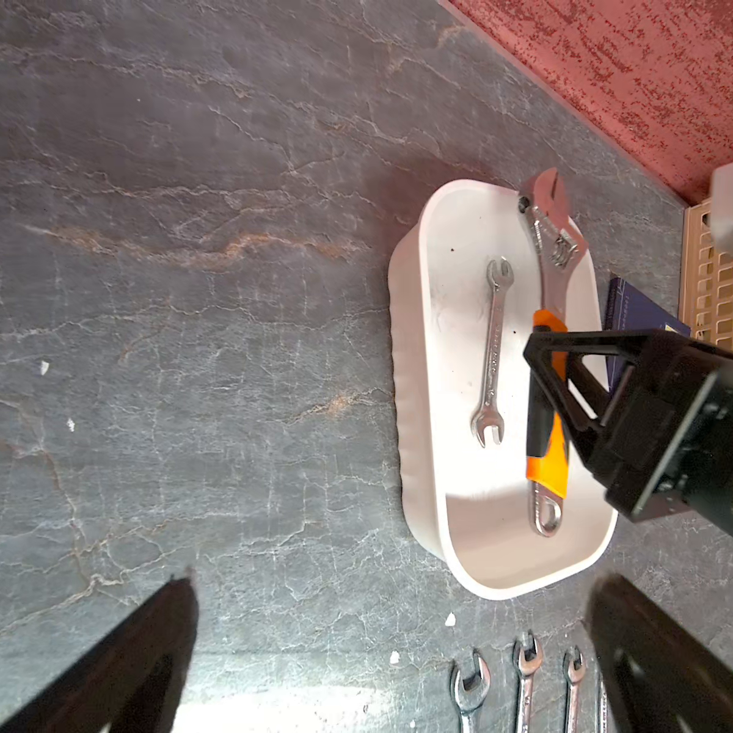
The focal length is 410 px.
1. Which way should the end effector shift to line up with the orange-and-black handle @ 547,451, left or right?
right
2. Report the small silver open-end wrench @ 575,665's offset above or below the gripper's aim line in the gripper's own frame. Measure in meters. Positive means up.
-0.289
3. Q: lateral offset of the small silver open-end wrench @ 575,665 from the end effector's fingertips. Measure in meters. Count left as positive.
-0.157
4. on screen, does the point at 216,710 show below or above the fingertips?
below
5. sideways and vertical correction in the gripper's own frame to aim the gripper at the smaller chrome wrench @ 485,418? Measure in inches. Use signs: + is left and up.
(-2.9, -3.8)
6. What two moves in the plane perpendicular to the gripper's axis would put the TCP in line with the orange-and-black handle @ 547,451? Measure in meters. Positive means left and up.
(-0.090, -0.064)
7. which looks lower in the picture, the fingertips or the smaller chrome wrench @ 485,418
the fingertips
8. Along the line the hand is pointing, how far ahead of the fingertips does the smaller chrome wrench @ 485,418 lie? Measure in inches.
8.3
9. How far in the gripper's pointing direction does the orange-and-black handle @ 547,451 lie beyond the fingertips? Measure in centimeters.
13.1
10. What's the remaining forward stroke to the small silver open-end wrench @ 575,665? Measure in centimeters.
14.3
